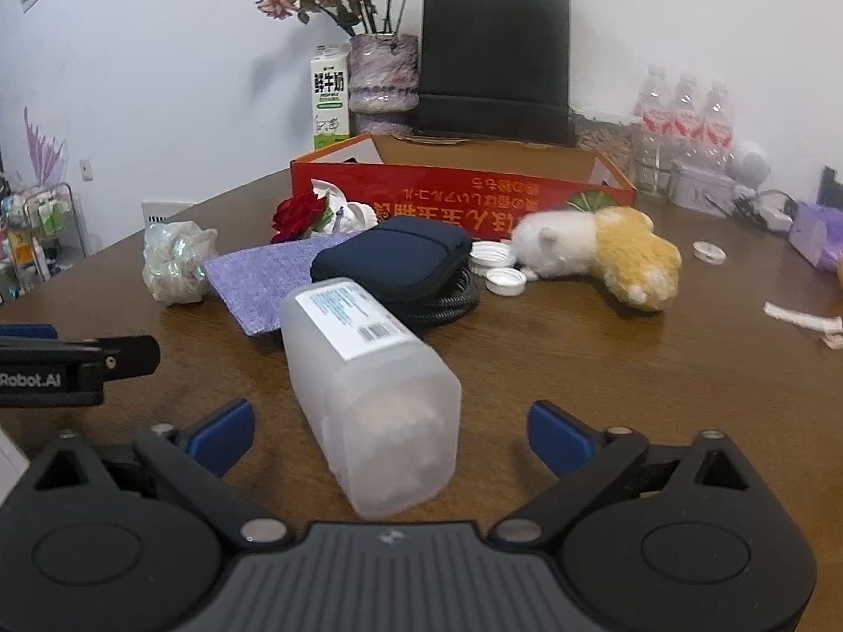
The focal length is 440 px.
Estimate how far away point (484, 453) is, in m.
0.19
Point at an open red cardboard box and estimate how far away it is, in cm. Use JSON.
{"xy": [469, 200], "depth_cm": 38.0}
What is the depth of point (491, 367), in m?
0.24
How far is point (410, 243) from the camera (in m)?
0.27
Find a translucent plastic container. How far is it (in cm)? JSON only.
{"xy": [370, 393], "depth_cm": 13.0}
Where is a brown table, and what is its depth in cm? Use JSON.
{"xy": [596, 374], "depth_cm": 23.1}
